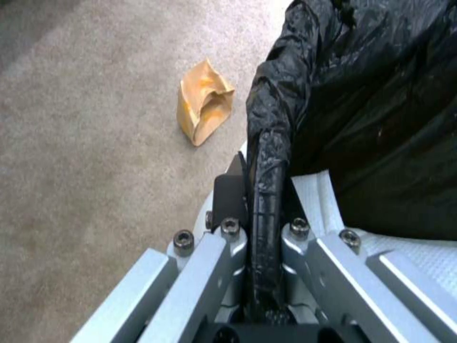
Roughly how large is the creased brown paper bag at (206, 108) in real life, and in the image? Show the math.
Real size ≈ 13.9 cm
Opposite edges: (181, 80), (220, 124)
Size in the image = √((220 − 181)² + (124 − 80)²) = 59 px
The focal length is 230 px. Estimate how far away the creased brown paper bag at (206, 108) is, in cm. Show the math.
Depth = focal length × real size / size in the image = 230 × 13.9 / 59 = 54.2 cm
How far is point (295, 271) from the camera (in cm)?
9.4
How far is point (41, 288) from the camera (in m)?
0.374
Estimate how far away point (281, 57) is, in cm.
12.7
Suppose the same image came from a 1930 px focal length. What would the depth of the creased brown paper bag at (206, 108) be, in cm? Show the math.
Depth = focal length × real size / size in the image = 1930 × 13.9 / 59 = 454.7 cm
